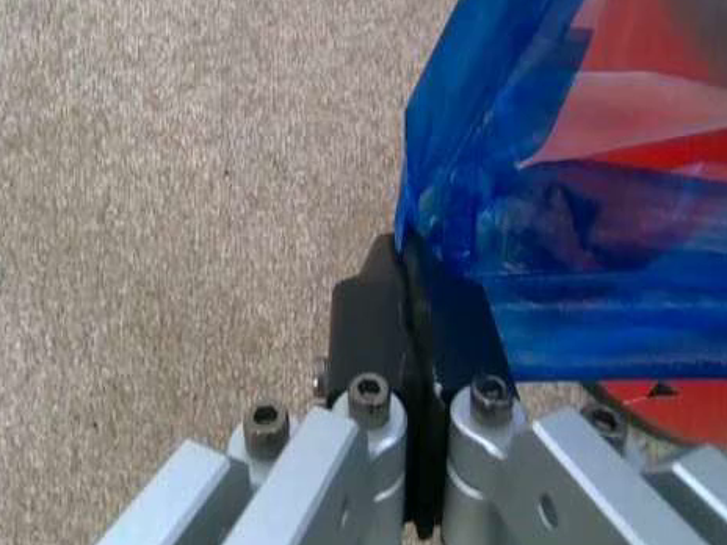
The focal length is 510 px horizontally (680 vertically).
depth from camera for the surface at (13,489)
About 238 mm

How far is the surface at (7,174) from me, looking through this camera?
About 276 mm

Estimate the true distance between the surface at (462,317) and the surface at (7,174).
About 277 mm

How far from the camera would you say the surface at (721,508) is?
About 68 mm

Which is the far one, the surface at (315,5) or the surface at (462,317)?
The surface at (315,5)

